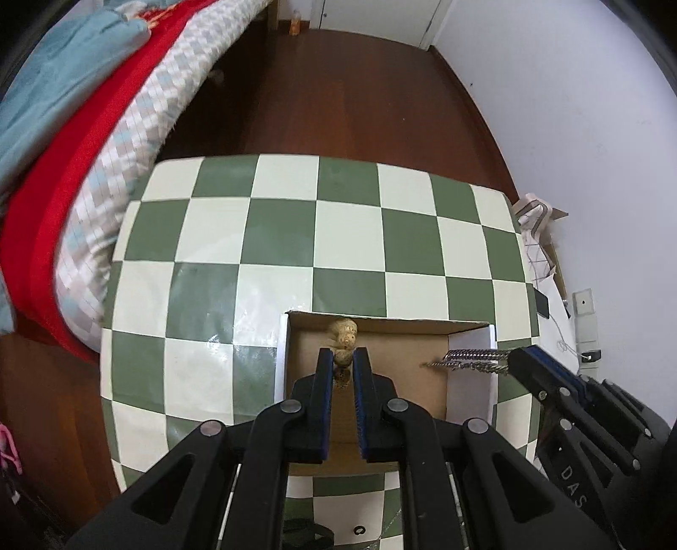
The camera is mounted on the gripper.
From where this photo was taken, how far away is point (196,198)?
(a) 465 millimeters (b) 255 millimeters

(b)

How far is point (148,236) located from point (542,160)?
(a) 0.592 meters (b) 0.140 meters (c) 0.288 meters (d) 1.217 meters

(d)

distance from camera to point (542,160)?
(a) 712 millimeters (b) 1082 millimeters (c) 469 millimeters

(a)

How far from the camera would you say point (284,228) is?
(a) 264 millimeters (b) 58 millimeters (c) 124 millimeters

(a)

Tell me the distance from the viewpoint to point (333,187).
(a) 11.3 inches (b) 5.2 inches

(a)

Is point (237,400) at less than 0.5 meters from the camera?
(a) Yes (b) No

(a)

